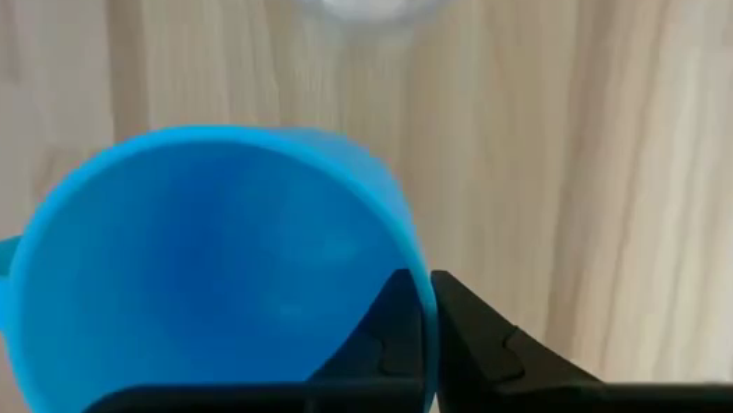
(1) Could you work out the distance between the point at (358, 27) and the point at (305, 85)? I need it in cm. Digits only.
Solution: 4.3
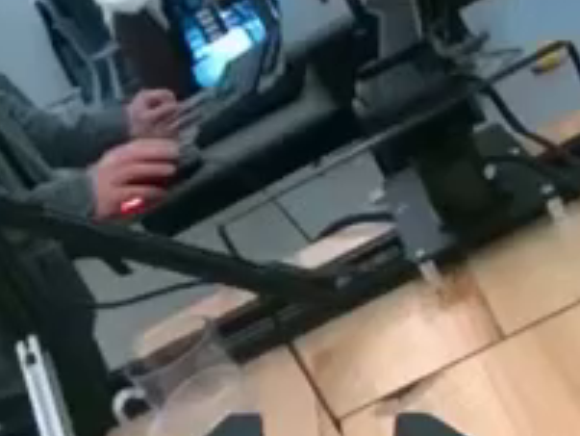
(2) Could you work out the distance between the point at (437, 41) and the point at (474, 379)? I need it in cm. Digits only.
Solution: 25.9
